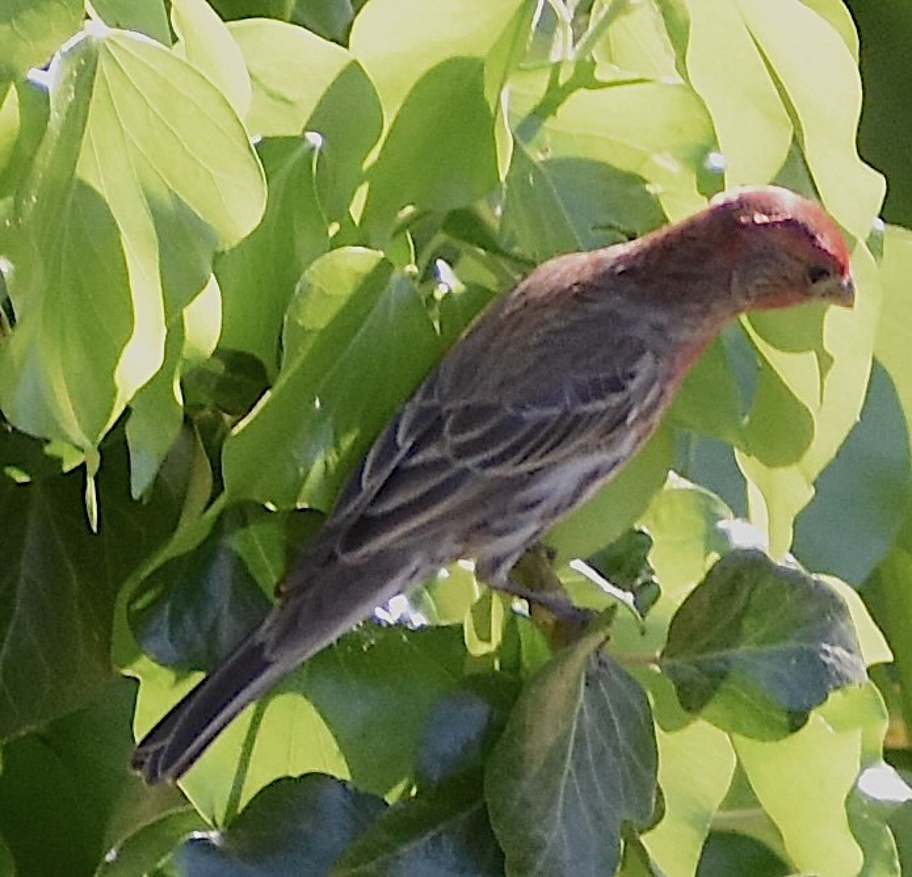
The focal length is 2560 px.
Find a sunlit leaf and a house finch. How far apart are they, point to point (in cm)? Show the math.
Sunlit leaf: at (332, 380), depth ≈ 34.3 cm
House finch: at (521, 429), depth ≈ 42.2 cm
Gap across the image ≈ 2.8 cm
Depth gap = 42.2 − 34.3 = 7.9 cm
Distance = √(gap across the image² + depth gap²) = √(2.8² + 7.9²) = 8.4 cm
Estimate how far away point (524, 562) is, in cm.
37.9
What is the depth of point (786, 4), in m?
0.339
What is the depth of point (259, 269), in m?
0.334
